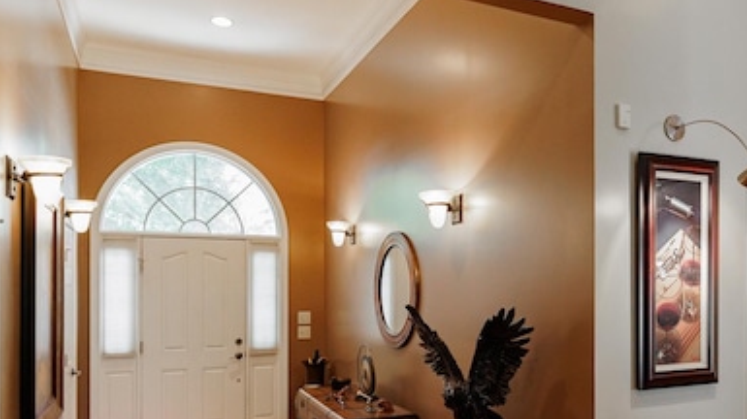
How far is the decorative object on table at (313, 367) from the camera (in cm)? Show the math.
Endpoints: (315, 349), (315, 386)
Physical size: about 31.6 cm
Size in pixels = 386 - 349 = 37 px
Focal length: about 610 px
Distance = focal length * physical size / size in pixels = 610 * 31.6 / 37 = 521.0 cm
